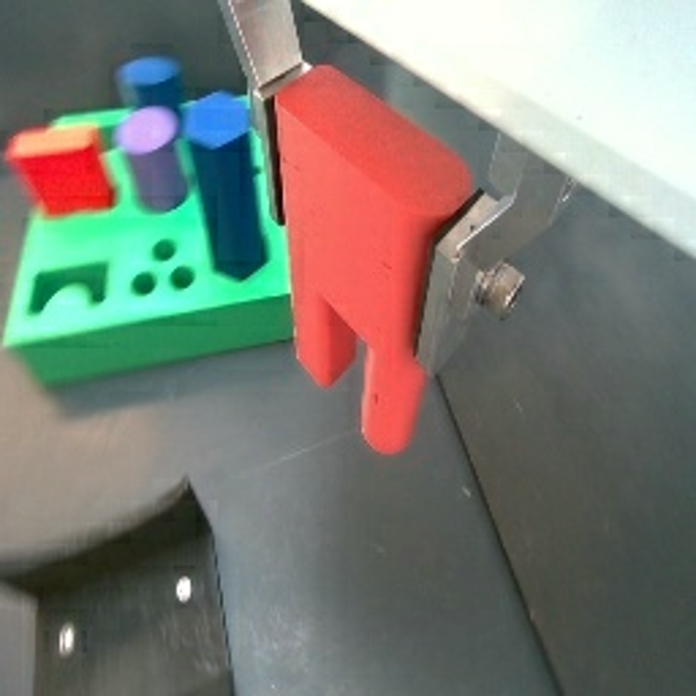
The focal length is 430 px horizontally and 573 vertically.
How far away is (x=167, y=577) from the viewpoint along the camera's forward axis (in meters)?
0.298

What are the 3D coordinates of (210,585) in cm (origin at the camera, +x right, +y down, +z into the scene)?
(-9.1, 12.6, 29.7)

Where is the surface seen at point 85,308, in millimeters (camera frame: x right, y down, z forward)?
(-208, -24, 344)

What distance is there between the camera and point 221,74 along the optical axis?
0.536m

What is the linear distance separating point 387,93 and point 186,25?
9.59 inches

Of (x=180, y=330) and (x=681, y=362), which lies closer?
(x=681, y=362)

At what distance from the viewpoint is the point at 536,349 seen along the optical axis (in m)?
0.320

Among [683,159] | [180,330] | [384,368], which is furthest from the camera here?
[180,330]

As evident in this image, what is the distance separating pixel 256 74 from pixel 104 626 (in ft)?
0.947

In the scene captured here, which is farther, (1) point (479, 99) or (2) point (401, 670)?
(2) point (401, 670)

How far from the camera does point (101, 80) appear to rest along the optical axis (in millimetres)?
492

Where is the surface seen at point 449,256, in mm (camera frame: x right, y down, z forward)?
(26, -16, 101)

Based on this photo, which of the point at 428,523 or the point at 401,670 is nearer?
the point at 401,670

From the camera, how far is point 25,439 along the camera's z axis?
34.6 cm

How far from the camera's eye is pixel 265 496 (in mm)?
334

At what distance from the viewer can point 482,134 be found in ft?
1.253

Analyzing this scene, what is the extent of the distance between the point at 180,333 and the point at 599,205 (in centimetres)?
33.6

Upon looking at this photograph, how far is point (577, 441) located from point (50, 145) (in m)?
0.449

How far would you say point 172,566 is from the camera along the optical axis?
301mm

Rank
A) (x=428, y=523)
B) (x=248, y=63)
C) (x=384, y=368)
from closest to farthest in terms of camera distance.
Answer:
1. (x=248, y=63)
2. (x=384, y=368)
3. (x=428, y=523)

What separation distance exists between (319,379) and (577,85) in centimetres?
14.2

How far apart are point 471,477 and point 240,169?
254mm

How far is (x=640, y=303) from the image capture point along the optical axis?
277mm
